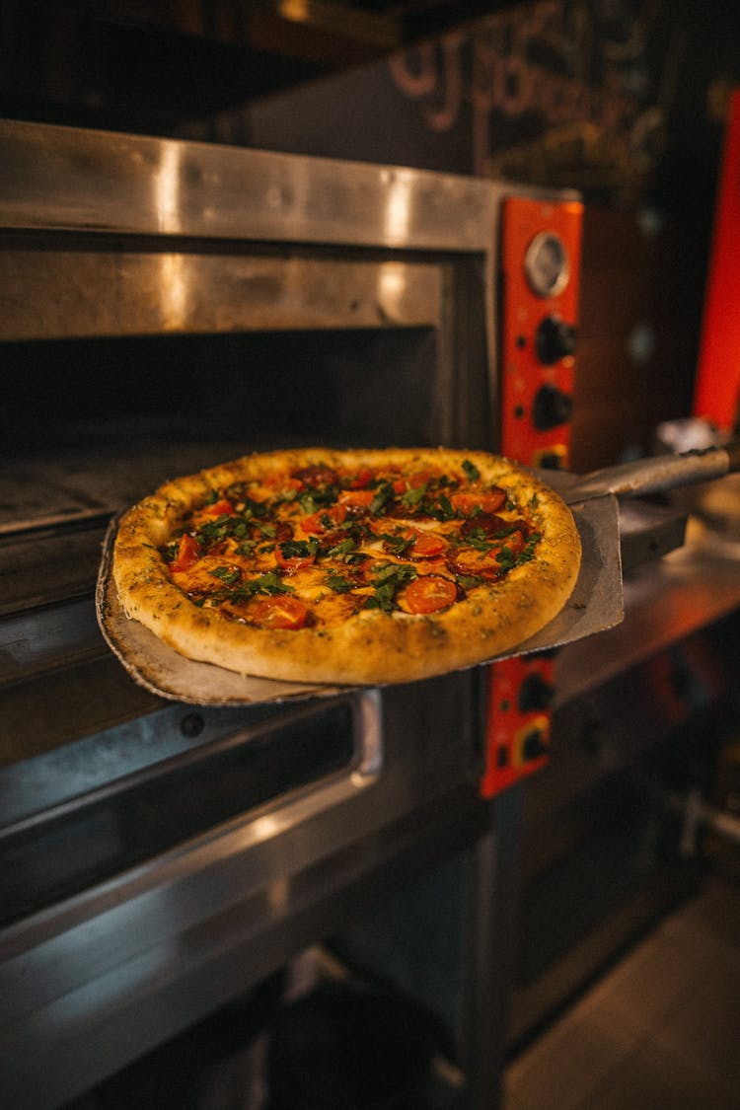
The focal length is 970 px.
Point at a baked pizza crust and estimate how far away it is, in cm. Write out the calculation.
Position in the image: (365, 629)
Edge pixels: (115, 585), (575, 582)
Span in pixels = sqrt((575 - 115)**2 + (585 - 582)**2) = 460 px
Real span ~ 30.5 cm
Distance from the camera = focal length * real span / span in pixels = 970 * 30.5 / 460 = 64.3 cm
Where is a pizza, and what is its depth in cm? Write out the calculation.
Position in the image: (348, 564)
Edge pixels: (112, 570), (578, 554)
Span in pixels = sqrt((578 - 112)**2 + (570 - 554)**2) = 466 px
Real span ~ 35.1 cm
Distance from the camera = focal length * real span / span in pixels = 970 * 35.1 / 466 = 73.1 cm
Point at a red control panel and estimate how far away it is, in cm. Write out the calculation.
Position in the image: (531, 436)
Edge pixels: (504, 787), (544, 201)
Span in pixels = sqrt((544 - 504)**2 + (787 - 201)**2) = 587 px
Real span ~ 55.6 cm
Distance from the camera = focal length * real span / span in pixels = 970 * 55.6 / 587 = 91.9 cm
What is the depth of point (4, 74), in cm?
101.3
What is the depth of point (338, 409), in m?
1.01
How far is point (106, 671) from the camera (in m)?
0.61
